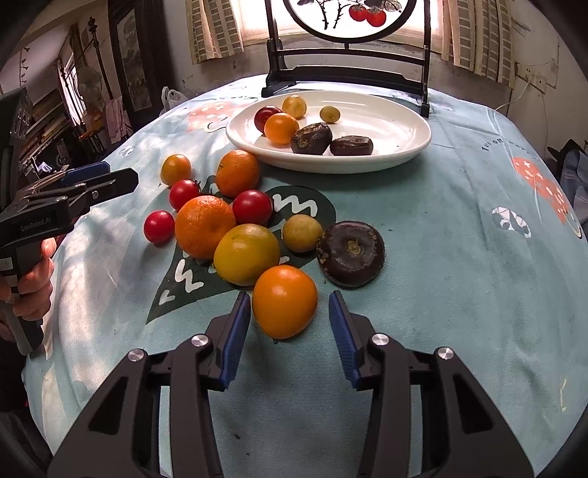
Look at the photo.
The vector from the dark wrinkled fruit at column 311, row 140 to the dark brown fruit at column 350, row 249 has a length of 12.3cm.
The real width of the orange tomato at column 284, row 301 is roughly 3.5cm.
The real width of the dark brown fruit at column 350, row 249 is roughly 4.2cm.
